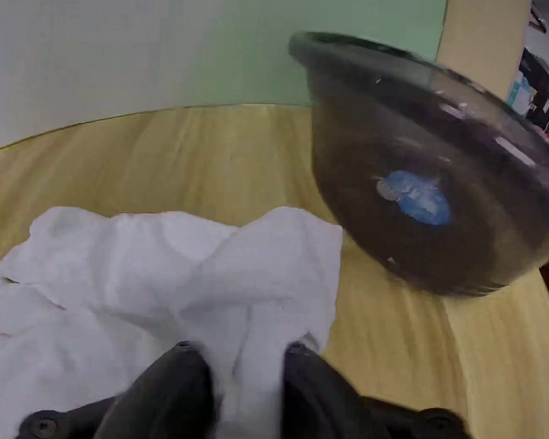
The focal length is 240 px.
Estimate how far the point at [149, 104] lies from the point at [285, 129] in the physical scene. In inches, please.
Around 10.8 inches, point to point.
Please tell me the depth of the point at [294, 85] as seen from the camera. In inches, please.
About 16.4 inches.
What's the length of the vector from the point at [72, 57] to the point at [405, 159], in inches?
Roughly 21.6 inches in a straight line.
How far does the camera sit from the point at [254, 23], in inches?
Somewhere near 12.7 inches.
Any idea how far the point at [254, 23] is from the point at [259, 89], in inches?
Straight line: 5.0 inches.
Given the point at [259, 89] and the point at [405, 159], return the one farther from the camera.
Looks like the point at [259, 89].
